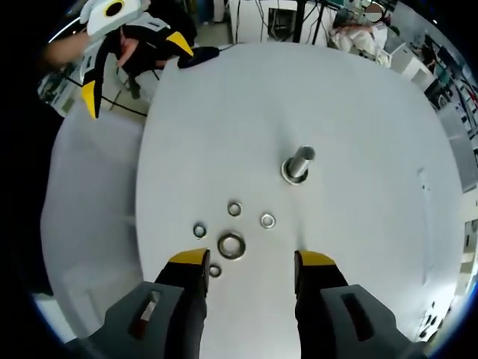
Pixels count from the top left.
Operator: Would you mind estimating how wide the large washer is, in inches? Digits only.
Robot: 1.3
